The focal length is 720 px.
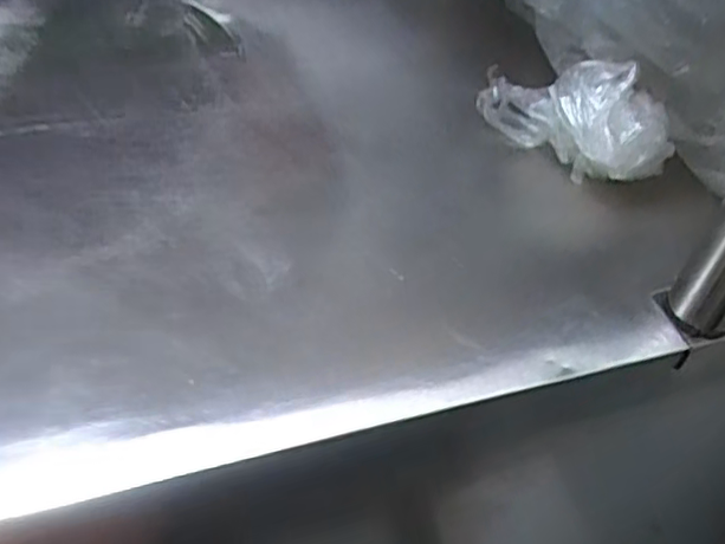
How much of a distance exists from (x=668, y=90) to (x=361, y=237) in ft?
0.834

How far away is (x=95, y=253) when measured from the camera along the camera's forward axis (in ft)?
1.288

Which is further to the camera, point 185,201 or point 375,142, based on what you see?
point 375,142

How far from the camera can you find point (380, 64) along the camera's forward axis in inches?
22.95

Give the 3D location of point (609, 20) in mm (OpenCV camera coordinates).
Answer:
(177, -179, 517)

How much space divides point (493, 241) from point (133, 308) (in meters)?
0.242

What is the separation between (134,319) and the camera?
14.31 inches

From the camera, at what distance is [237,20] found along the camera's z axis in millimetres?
644

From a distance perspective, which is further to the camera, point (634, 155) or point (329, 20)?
point (329, 20)

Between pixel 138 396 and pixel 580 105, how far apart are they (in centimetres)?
33.5

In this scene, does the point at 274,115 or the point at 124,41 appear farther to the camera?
the point at 124,41

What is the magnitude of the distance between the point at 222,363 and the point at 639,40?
0.363 metres

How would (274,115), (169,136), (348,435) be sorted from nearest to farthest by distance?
(348,435), (169,136), (274,115)

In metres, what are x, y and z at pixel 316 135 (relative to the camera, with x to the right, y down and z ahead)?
(-0.033, -0.097, 0.516)

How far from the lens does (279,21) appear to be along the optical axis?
67.1 centimetres

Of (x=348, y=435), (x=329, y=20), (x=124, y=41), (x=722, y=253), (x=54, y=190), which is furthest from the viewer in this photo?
(x=329, y=20)

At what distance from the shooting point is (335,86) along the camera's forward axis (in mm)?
557

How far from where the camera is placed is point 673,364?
16.24 inches

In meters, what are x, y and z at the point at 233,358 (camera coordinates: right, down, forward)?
(-0.062, 0.042, 0.349)

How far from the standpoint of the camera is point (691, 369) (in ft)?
1.398

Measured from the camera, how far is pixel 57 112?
0.487 m

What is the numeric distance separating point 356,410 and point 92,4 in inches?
18.74

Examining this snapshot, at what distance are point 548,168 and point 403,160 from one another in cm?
11.2
